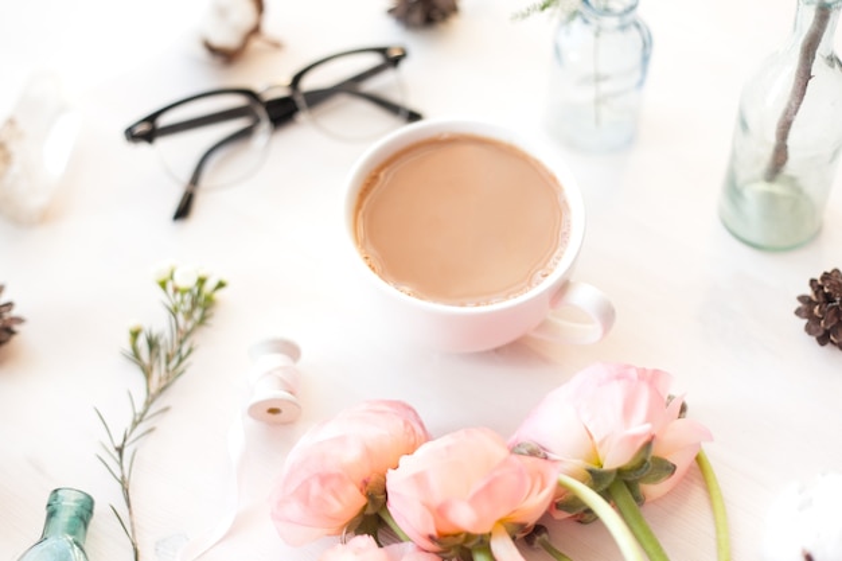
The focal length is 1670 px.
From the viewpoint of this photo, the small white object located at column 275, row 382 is 26.1 in away.
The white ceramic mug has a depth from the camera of 25.2 in.
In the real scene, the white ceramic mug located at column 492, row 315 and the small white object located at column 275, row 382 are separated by 3.6 in, point to point.
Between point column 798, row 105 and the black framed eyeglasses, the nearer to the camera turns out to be point column 798, row 105.
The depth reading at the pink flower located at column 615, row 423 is 23.4 in.
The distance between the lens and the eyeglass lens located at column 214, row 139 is 30.4 in.
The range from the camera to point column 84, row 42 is 32.6 in.
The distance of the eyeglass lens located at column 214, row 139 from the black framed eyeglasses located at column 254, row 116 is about 0.9 in.
